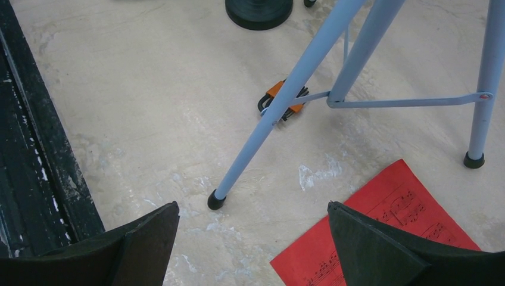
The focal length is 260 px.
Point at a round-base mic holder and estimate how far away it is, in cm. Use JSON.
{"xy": [258, 15], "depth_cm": 39.6}
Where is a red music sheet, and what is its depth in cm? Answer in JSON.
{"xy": [393, 199], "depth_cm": 31.9}
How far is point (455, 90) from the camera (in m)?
0.368
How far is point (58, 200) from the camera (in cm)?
32.4
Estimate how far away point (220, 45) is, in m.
0.397
